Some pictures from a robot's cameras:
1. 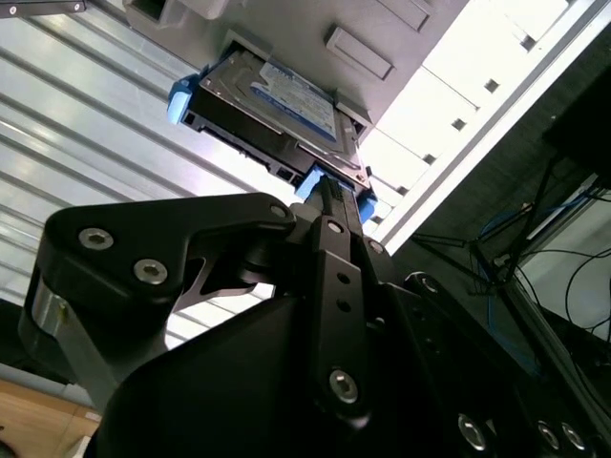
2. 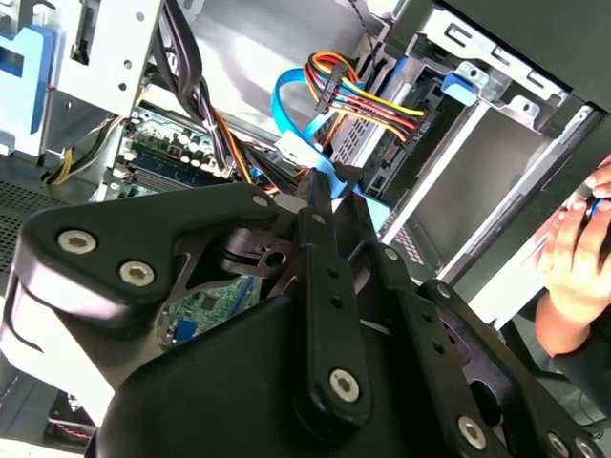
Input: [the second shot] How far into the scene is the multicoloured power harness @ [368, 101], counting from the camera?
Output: Roughly 18.3 cm.
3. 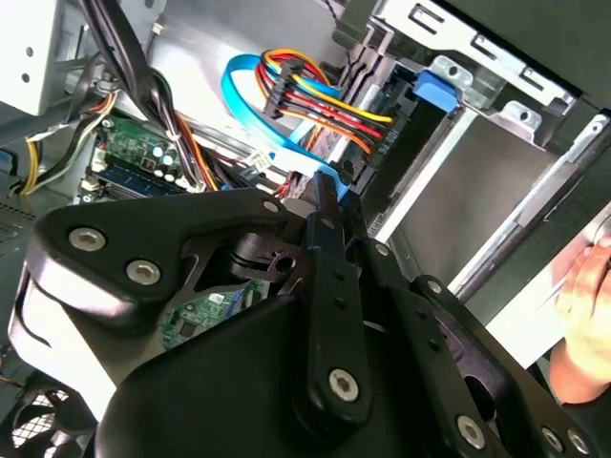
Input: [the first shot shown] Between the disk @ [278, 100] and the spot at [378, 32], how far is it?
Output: Roughly 12.8 cm.
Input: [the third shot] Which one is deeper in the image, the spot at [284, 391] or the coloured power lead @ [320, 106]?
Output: The coloured power lead @ [320, 106].
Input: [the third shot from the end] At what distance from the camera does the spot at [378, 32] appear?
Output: Roughly 29.1 cm.
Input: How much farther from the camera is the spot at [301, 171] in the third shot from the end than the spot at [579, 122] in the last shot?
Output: 5.7 cm.
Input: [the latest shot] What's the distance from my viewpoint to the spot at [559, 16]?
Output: Roughly 12.1 cm.
